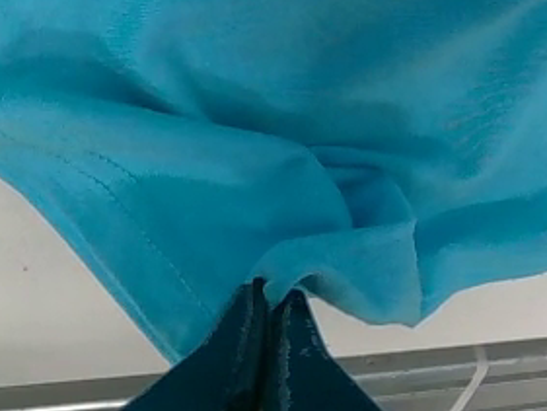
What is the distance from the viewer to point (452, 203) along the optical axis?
0.204 metres

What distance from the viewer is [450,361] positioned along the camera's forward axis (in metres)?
0.281

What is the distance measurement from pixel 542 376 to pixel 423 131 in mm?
162

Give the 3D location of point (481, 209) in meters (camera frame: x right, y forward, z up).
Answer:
(0.058, 0.208, -0.001)

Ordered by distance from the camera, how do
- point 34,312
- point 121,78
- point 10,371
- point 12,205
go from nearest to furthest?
point 121,78
point 12,205
point 34,312
point 10,371

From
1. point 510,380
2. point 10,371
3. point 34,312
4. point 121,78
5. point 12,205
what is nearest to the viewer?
point 121,78

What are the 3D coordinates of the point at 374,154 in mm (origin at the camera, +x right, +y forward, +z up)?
(25, 185, 12)

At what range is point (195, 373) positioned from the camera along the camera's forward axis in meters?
0.098

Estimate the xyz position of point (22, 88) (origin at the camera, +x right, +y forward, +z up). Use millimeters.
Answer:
(-50, 155, 23)

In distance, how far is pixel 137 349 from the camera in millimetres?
247

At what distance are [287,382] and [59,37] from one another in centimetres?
9.1

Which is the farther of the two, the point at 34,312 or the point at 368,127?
the point at 34,312

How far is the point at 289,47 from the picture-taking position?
160mm

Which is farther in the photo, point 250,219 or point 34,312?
point 34,312

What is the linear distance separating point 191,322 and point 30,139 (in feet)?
0.226

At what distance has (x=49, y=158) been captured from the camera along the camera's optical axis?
0.172 meters

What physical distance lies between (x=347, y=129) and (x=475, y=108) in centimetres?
3.1

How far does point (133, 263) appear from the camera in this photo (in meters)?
0.197

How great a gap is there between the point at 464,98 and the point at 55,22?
0.299 feet

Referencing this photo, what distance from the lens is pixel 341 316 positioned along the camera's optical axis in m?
0.246

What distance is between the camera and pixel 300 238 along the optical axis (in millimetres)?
183

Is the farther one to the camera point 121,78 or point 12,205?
point 12,205

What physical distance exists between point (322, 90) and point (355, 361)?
13.4 centimetres
